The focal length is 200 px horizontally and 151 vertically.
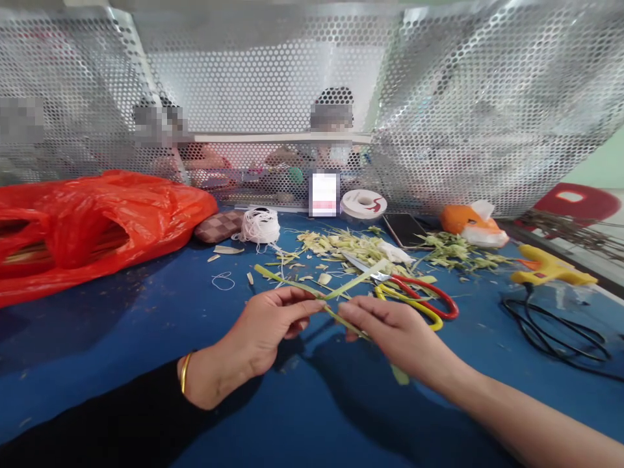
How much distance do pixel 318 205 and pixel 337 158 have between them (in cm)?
66.6

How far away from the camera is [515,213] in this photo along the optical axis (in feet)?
2.215

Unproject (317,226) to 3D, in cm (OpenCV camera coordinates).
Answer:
(1.2, -2.7, 53.5)

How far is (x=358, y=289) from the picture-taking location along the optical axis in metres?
0.359

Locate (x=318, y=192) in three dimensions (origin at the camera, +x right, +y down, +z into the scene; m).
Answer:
(0.014, -0.153, 0.564)

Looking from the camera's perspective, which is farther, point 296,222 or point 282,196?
point 282,196

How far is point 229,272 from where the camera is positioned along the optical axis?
0.356 m

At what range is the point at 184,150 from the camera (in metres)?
0.957

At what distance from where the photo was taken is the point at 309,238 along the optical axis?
1.536 feet

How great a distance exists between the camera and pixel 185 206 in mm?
345

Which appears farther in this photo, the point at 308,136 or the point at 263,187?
the point at 308,136

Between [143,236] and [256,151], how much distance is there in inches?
40.13

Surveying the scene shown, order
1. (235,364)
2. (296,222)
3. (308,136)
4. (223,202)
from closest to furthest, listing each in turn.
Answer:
(235,364) < (296,222) < (223,202) < (308,136)

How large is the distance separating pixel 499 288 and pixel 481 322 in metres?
0.118

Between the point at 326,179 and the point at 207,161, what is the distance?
779mm

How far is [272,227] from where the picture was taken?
422 millimetres

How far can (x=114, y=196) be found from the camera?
21.1 centimetres

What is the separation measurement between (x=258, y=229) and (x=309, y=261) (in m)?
0.135

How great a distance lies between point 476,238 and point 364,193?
27.0cm

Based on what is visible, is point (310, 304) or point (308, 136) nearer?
point (310, 304)

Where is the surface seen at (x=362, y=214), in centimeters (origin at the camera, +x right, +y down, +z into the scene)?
(12.5, -6.5, 53.5)

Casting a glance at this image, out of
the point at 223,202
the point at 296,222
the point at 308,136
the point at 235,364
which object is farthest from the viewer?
the point at 308,136

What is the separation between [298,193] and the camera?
636 mm
